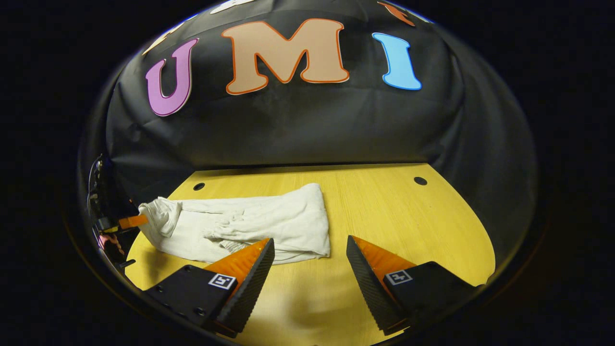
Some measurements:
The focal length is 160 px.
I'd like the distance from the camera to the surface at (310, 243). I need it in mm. roughly 265 millimeters
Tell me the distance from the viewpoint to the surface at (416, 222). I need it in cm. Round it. roughly 31 centimeters
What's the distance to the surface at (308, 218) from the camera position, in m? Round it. roughly 0.30 meters
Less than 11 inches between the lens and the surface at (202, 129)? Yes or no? no
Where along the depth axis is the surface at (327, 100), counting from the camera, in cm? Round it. roughly 40 centimeters
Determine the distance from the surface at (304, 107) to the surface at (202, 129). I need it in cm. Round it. roughly 35 centimeters
